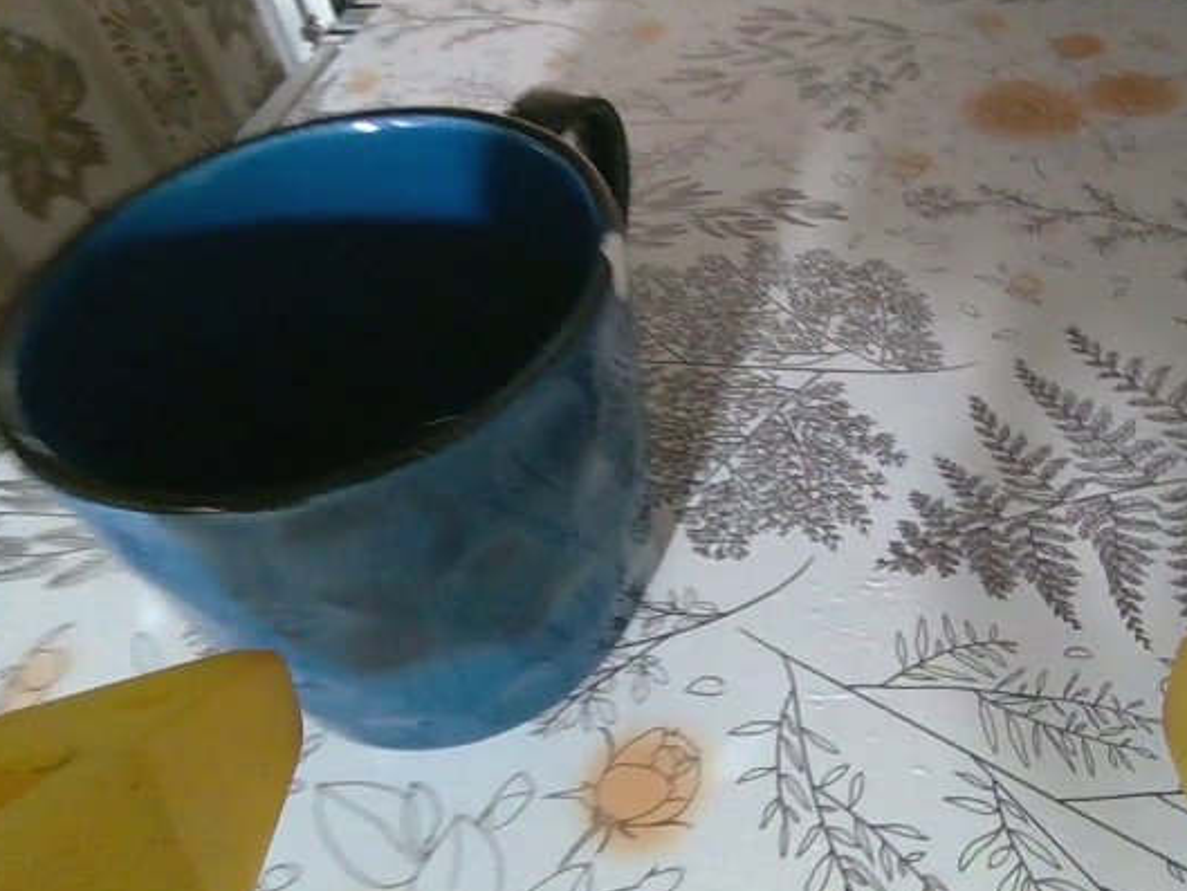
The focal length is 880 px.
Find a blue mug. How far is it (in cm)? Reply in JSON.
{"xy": [324, 378], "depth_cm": 17.5}
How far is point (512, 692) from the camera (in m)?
0.153
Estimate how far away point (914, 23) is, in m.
0.356
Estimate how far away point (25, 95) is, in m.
0.318
